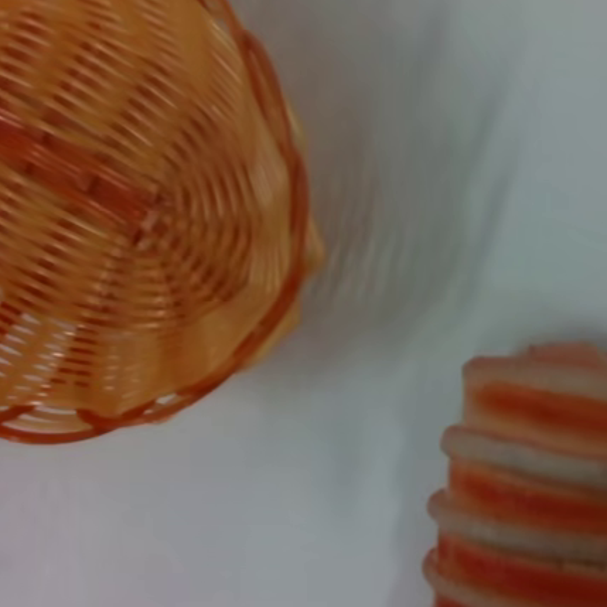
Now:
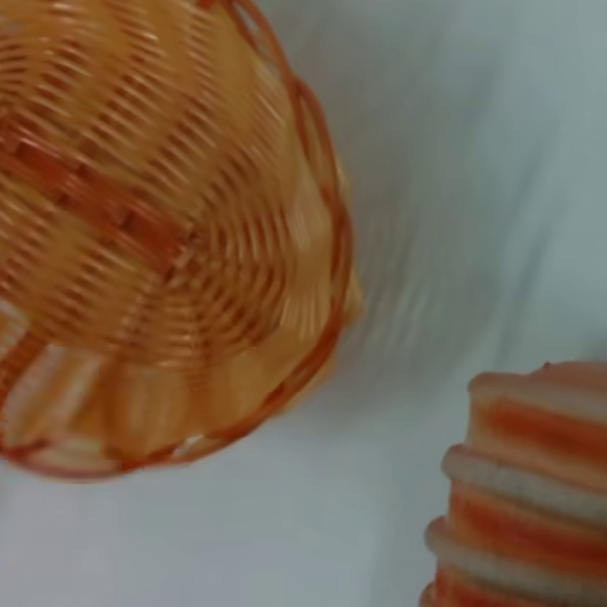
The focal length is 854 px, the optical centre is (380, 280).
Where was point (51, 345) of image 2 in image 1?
[25, 314]
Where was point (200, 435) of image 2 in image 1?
[171, 393]
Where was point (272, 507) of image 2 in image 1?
[251, 461]
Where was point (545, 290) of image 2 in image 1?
[507, 231]
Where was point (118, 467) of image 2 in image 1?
[91, 428]
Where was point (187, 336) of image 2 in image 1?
[158, 298]
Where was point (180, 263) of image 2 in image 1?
[147, 226]
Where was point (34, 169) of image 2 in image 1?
[0, 141]
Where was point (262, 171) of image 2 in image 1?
[222, 129]
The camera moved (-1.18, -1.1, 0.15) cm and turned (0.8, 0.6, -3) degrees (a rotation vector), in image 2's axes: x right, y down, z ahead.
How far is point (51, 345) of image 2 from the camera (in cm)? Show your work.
In image 1: (25, 314)
Lens distortion: small
With the camera's turn undone = (25, 314) rotated by (-0.8, -0.6, 3) degrees = (13, 307)
Shift in x = 13 - 51 = -38 px
Pixels from centre = 13 - 380 = -367 px
Depth = (focal length × move right - pixels from centre × move ahead) / shift = (854 × (-1.18) - (-367) × 0.15) / (-38) = (-1007.72 - (-55.05)) / (-38) = -952.67 / (-38) = 25.1 cm
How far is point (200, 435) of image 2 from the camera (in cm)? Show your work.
In image 1: (171, 393)
Lens distortion: small
With the camera's turn undone = (171, 393) rotated by (-0.8, -0.6, 3) degrees = (155, 394)
Shift in x = 155 - 200 = -45 px
Pixels from centre = 155 - 380 = -225 px
Depth = (focal length × move right - pixels from centre × move ahead) / shift = (854 × (-1.18) - (-225) × 0.15) / (-45) = (-1007.72 - (-33.75)) / (-45) = -973.97 / (-45) = 21.6 cm
